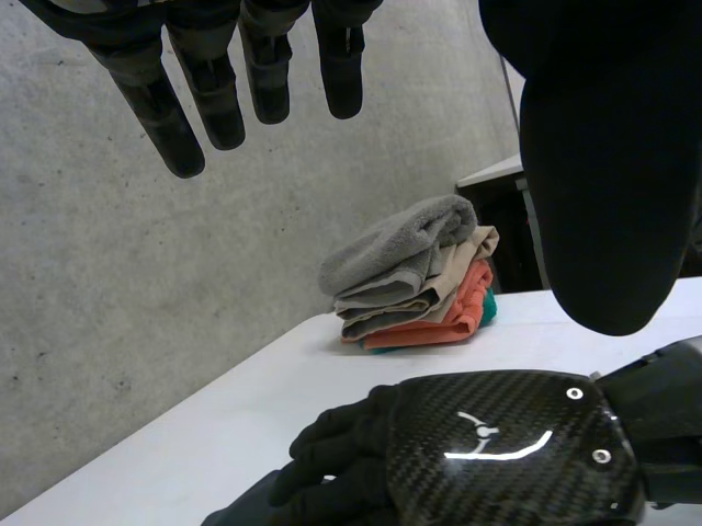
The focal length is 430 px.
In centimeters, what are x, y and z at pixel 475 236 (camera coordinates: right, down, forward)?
(18.2, -4.5, 63.4)

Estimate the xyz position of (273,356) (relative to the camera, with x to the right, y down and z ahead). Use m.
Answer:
(-0.145, 0.166, 0.795)

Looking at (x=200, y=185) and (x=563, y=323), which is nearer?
(x=563, y=323)

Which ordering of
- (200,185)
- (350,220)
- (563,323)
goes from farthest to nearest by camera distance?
(350,220) > (200,185) > (563,323)

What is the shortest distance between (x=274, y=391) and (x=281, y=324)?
0.297 m

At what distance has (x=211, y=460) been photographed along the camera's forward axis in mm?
495

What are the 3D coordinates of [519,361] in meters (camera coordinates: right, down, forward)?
(0.195, 0.110, 0.501)

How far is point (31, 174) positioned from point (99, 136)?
0.395 ft

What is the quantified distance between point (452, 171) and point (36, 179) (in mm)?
1443

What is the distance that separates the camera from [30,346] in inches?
22.44

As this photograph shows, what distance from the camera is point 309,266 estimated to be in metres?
1.015

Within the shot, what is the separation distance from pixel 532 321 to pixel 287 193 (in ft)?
2.007

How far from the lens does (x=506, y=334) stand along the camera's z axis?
580mm

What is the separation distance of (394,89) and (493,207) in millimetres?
700

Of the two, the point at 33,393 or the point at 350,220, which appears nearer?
the point at 33,393

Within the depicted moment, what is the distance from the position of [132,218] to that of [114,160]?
0.316ft

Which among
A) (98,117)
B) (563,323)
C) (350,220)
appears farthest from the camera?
(350,220)

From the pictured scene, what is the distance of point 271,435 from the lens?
1.673 ft

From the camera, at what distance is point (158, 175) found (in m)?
0.745

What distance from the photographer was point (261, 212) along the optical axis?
3.018 feet

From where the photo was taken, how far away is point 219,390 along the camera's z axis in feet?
2.342

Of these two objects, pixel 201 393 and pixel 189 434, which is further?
pixel 201 393

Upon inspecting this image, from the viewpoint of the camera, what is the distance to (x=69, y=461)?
58.7 centimetres
